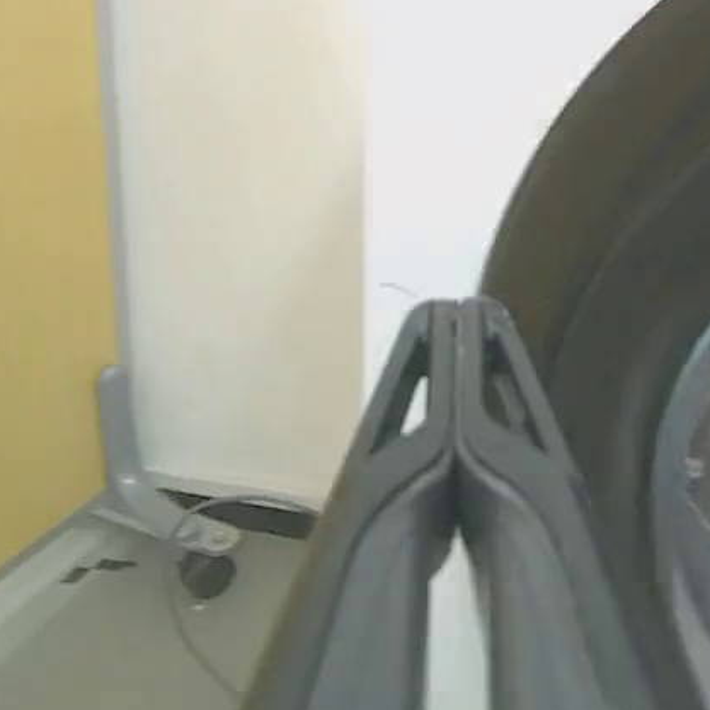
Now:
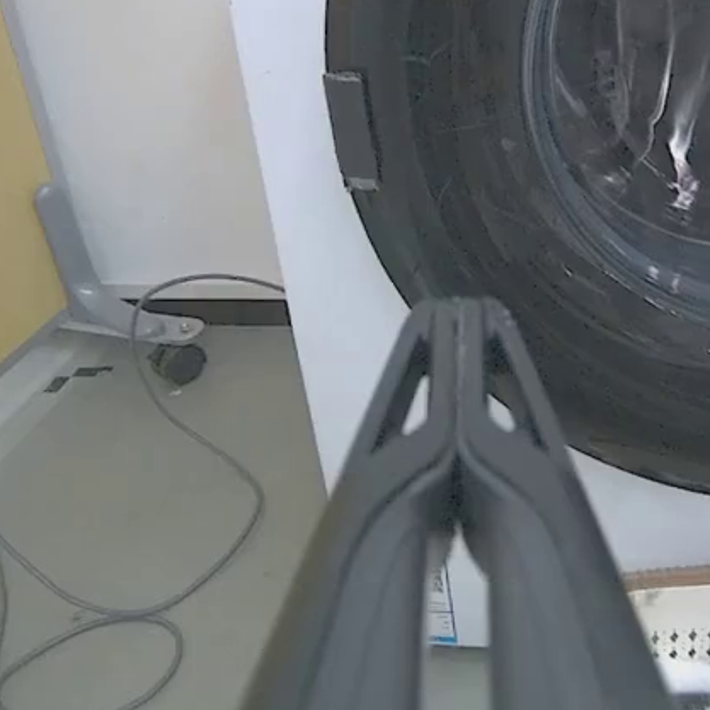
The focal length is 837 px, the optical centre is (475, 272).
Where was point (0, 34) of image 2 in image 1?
[99, 220]
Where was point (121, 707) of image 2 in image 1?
out of view
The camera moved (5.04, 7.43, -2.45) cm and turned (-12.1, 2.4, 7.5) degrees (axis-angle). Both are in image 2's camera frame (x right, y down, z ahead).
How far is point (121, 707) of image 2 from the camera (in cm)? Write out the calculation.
Match in image 1: out of view, so can't triangulate
Depth by eye ≈ 68.4 cm
